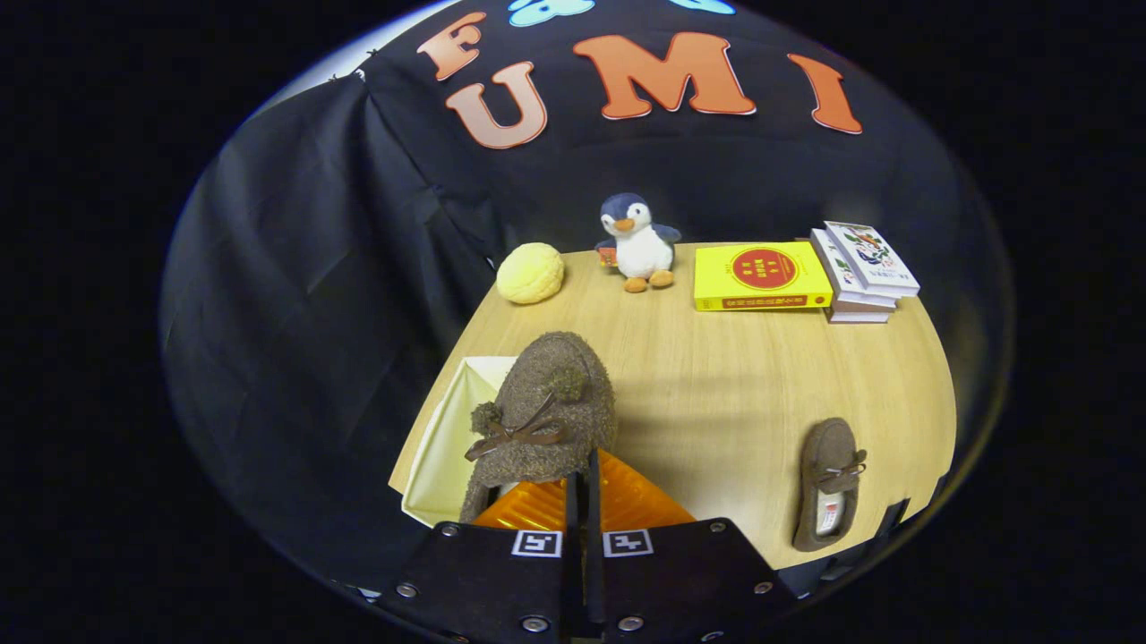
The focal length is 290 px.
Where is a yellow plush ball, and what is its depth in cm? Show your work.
Pixel: (530, 273)
Edge pixels: (499, 266), (563, 281)
Span in pixels = √((563 − 499)² + (281 − 266)²) = 66 px
Physical span ≈ 15.5 cm
Depth = focal length × physical span / span in pixels = 290 × 15.5 / 66 = 68.1 cm
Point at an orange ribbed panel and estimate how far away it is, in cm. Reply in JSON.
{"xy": [640, 501], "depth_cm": 9.0}
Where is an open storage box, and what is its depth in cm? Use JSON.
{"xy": [448, 438], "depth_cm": 34.7}
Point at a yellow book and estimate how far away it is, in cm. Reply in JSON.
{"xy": [760, 275], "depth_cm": 47.6}
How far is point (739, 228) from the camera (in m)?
0.679
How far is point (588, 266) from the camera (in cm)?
73.6
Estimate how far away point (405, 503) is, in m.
0.255
